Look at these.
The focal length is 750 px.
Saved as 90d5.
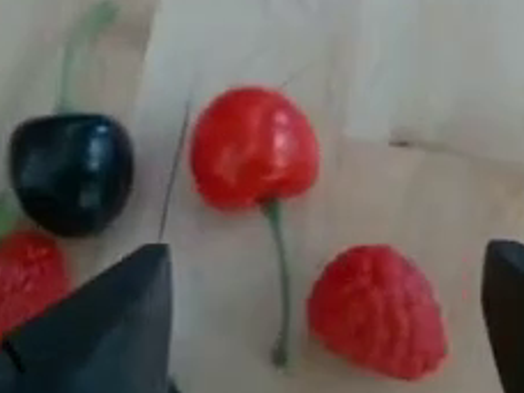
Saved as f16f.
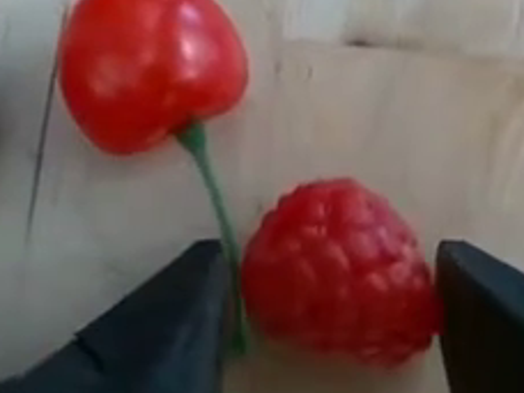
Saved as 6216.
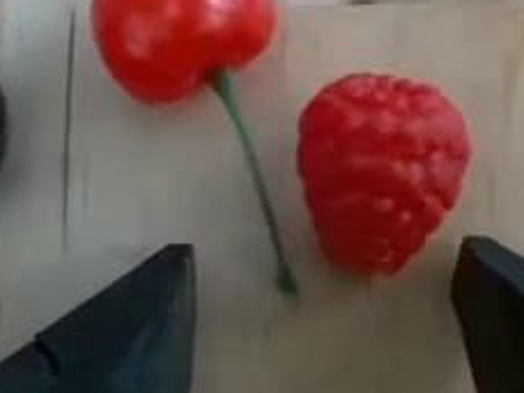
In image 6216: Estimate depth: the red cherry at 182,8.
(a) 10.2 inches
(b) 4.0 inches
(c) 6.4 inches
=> (b)
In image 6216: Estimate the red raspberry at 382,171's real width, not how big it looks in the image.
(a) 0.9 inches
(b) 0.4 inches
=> (a)
